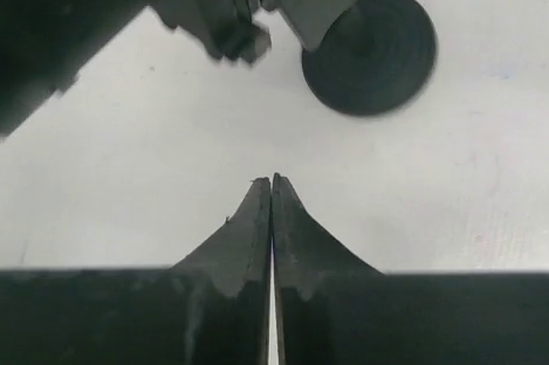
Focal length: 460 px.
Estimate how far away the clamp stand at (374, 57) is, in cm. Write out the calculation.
Actual size ≈ 11.4 cm
Opposite edges: (326, 106), (423, 9)
Size in the image = √((423 - 326)² + (106 - 9)²) = 137 px
Depth = focal length · actual size / size in the image = 460 · 11.4 / 137 = 38.3 cm
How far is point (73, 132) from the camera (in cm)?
45.6
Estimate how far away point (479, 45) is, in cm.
36.7
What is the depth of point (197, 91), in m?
0.43
